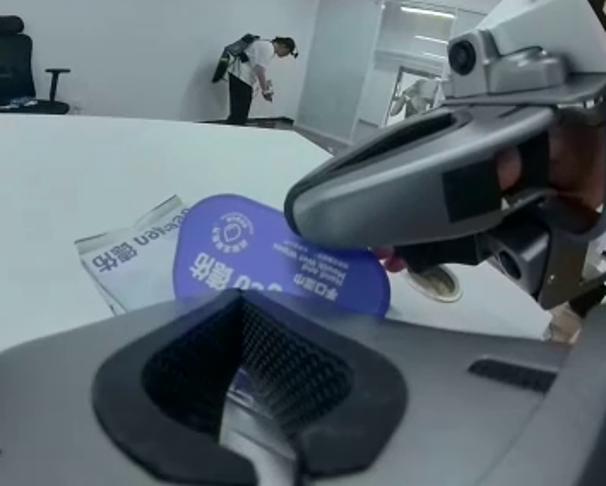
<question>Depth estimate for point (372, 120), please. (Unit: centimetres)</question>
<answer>367.2 centimetres</answer>
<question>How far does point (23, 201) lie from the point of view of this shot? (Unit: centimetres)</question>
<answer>15.0 centimetres</answer>
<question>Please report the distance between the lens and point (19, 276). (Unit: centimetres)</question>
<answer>10.8 centimetres</answer>
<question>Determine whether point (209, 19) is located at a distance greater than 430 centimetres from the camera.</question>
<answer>no</answer>
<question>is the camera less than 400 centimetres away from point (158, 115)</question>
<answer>yes</answer>
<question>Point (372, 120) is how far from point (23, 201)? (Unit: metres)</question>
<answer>4.179 metres</answer>
